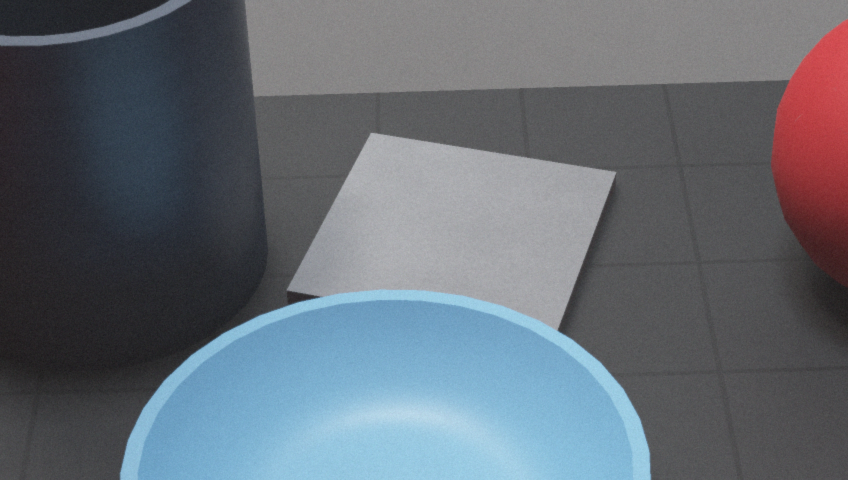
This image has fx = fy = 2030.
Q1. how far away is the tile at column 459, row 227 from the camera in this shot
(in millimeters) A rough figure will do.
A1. Approx. 435 millimeters.

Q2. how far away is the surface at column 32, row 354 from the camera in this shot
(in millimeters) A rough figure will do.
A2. Approx. 407 millimeters.

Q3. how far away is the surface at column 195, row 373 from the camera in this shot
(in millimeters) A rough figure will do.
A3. Approx. 378 millimeters.

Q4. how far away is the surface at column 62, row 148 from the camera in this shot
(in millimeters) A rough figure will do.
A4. Approx. 373 millimeters.

